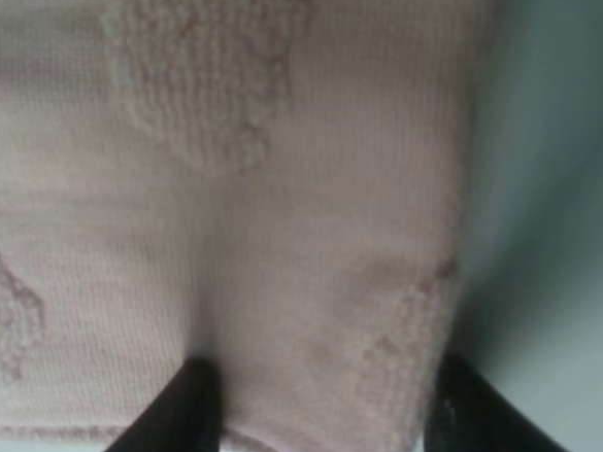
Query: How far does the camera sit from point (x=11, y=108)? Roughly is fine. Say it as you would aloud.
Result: ninety-nine millimetres
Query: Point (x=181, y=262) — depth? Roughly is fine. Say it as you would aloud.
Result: one hundred nine millimetres
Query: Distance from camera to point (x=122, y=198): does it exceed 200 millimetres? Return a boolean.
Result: false
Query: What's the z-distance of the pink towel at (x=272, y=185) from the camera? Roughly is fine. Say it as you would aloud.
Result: one hundred two millimetres
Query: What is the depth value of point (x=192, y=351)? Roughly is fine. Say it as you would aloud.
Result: one hundred sixteen millimetres
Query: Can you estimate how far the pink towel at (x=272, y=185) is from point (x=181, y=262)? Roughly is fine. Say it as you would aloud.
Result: twenty-two millimetres
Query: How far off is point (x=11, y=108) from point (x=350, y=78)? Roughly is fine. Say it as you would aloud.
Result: fifty-three millimetres
